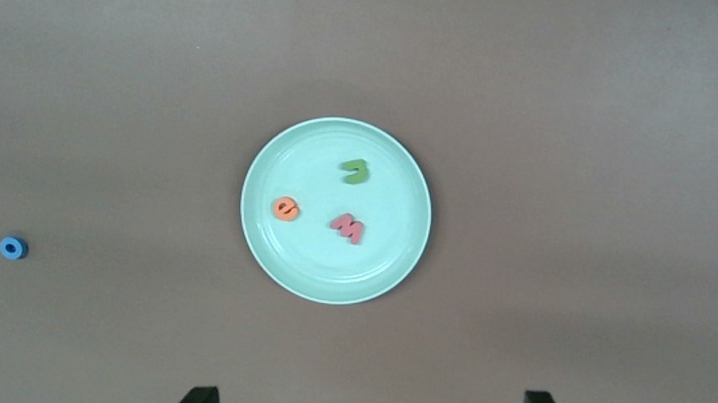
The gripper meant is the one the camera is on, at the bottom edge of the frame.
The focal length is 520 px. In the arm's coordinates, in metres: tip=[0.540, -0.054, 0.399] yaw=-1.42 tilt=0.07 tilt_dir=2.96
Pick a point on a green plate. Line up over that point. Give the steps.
Green plate: at (327, 275)
Going straight down, the gripper lands at: (405, 202)
Gap right in the picture ≈ -0.086 m
Gap up in the picture ≈ -0.081 m
Picture right, in the arm's axes = (cos(yaw), sin(yaw)) = (cos(-1.42), sin(-1.42)) = (0.150, -0.989)
Picture up, in the arm's axes = (-sin(yaw), cos(yaw)) = (0.989, 0.150)
Move = gap right · picture right + gap up · picture up = -0.086 · (0.150, -0.989) + (-0.081) · (0.989, 0.150) = (-0.093, 0.073) m
New position = tip + move = (0.540, -0.054) + (-0.093, 0.073) = (0.447, 0.019) m
Distance to move = √((-0.093)² + 0.073²) = 0.118 m
Already lined up (within 0.02 m)? 0.118 ≥ 0.02, so no
